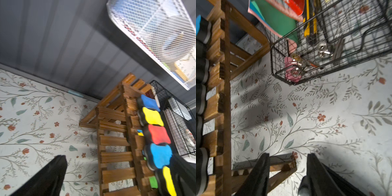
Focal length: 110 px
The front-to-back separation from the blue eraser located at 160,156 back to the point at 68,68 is 29.4 cm.
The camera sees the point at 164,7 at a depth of 23.0 cm.
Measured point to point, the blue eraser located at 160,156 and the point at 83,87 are 44.3 cm apart.
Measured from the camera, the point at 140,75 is 48.9 cm away.
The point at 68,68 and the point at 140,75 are 31.5 cm apart.
